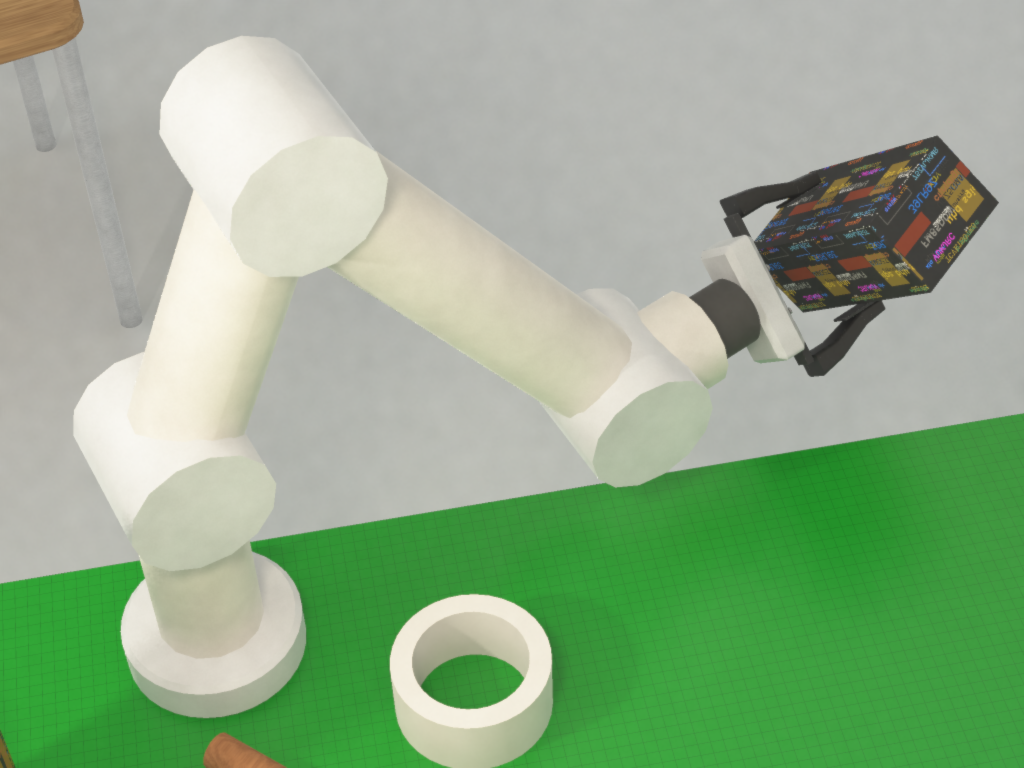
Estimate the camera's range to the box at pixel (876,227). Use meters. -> Roughly 1.28 metres.
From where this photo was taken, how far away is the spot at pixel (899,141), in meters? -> Estimated at 2.60 metres.
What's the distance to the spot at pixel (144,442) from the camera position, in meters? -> I'd estimate 1.13 metres.
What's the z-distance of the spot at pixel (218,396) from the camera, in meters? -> Roughly 1.11 metres.
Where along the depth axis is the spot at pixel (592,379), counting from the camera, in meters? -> Somewhere near 1.23 metres.
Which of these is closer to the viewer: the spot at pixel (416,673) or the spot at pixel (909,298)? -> The spot at pixel (416,673) is closer.
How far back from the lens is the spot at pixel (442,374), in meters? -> About 2.33 metres.
